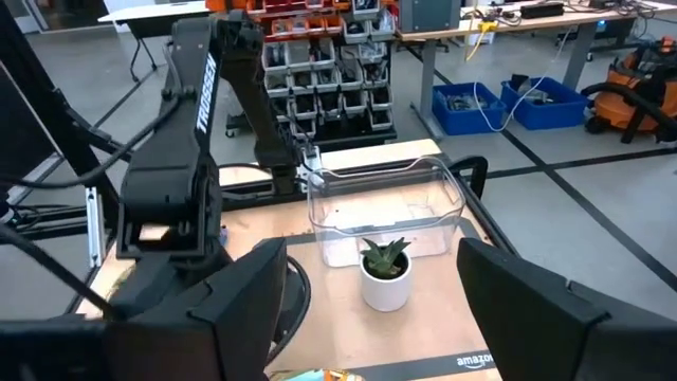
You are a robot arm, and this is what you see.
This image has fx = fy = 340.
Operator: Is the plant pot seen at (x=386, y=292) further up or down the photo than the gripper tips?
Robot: down
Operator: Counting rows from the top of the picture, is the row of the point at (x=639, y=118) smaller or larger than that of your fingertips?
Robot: smaller
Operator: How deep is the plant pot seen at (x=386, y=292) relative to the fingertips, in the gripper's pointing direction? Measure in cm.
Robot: 31.2 cm
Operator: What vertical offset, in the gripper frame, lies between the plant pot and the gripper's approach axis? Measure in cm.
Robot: 24.9 cm down
